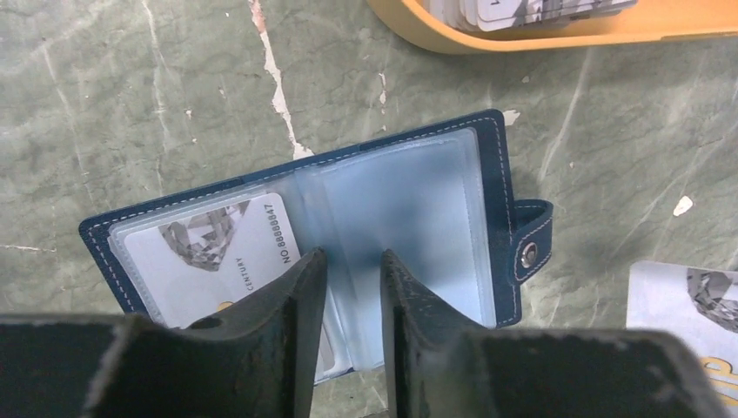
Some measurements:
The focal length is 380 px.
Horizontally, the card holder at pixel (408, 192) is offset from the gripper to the right.
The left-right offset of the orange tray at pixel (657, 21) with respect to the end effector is 11.5 cm right.
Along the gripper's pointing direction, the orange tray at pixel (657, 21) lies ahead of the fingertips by 6.5 cm.
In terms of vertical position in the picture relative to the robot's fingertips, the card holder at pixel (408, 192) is further up.
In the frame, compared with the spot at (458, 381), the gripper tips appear higher.
